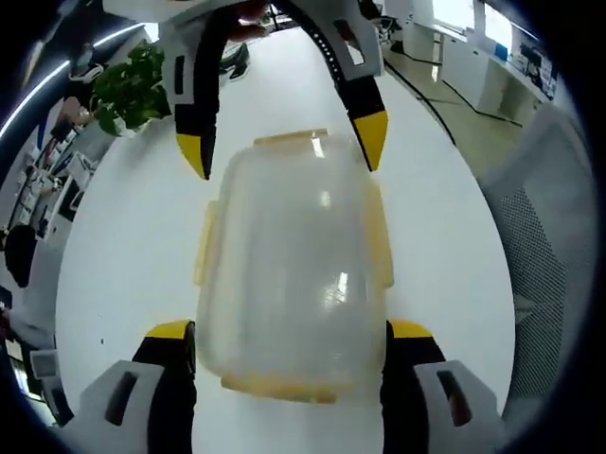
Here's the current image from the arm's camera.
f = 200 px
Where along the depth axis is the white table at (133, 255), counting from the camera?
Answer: Approximately 0.245 m
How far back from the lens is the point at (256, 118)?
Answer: Approximately 0.314 m
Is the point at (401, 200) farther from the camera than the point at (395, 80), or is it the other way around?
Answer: The point at (395, 80)
